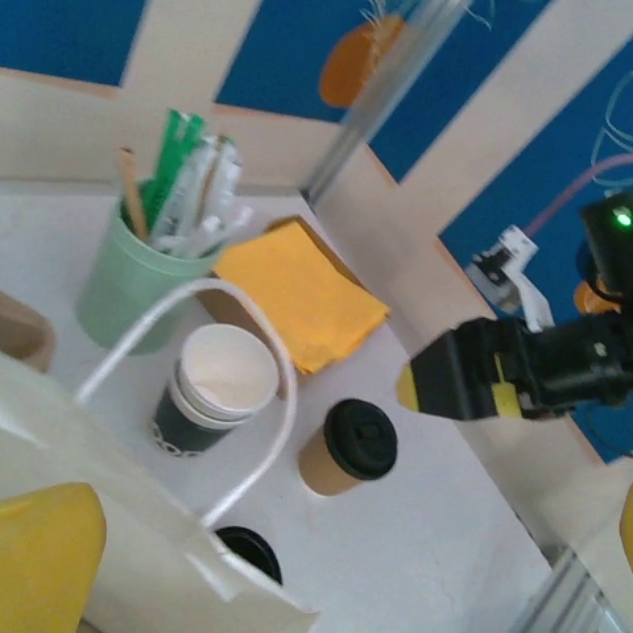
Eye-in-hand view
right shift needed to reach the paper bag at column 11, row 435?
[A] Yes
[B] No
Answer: [B] No
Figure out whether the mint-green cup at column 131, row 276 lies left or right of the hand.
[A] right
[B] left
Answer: [B] left
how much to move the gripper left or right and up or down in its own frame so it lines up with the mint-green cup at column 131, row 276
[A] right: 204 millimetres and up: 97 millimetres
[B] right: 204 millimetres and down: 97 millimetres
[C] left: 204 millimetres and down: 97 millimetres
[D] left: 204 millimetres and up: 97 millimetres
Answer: [C] left: 204 millimetres and down: 97 millimetres
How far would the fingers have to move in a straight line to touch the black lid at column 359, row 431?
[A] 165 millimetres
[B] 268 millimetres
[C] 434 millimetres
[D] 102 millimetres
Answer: [C] 434 millimetres
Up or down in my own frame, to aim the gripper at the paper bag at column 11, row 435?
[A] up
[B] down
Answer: [B] down
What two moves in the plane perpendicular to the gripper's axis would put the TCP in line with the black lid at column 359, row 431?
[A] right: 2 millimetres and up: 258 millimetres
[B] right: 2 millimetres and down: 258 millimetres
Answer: [B] right: 2 millimetres and down: 258 millimetres
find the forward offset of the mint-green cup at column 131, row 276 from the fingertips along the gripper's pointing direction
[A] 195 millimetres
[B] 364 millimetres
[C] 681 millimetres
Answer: [B] 364 millimetres
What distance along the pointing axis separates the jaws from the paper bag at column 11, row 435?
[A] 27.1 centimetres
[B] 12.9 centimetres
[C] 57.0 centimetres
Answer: [B] 12.9 centimetres
